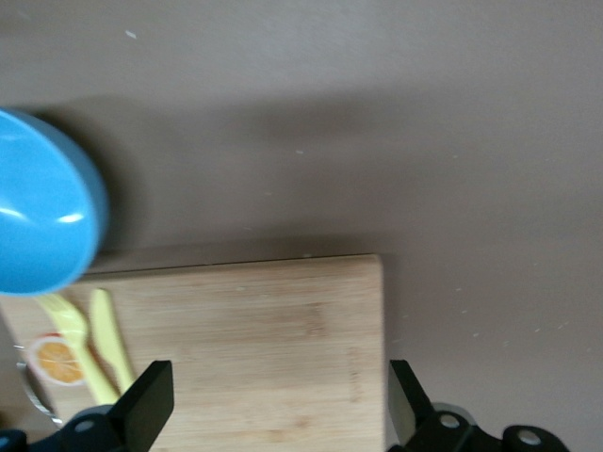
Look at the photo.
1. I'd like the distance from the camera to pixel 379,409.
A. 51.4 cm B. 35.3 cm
B.
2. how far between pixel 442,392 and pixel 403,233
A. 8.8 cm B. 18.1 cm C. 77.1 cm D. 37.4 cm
B.
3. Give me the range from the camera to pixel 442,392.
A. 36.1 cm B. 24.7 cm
A.
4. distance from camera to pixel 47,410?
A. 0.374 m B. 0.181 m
A.
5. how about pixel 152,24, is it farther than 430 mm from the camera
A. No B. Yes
A.
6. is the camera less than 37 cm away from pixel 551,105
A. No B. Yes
B.
